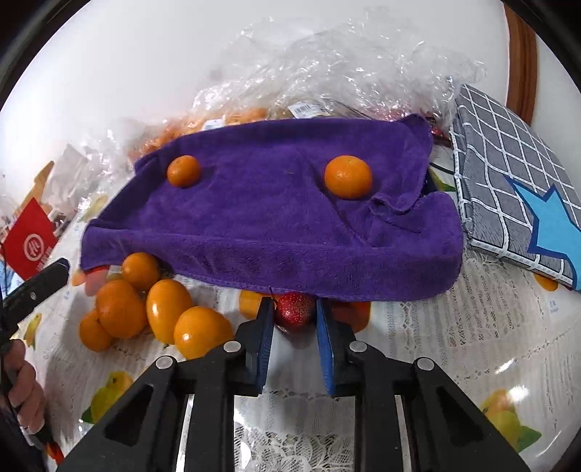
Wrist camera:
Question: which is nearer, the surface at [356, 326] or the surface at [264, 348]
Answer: the surface at [264, 348]

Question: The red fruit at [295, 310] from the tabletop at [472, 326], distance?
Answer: 11.2 cm

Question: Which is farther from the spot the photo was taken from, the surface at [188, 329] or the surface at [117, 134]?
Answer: the surface at [117, 134]

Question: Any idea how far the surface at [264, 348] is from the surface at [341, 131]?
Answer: 24.4 cm

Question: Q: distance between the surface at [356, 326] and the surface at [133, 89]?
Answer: 64.0 cm

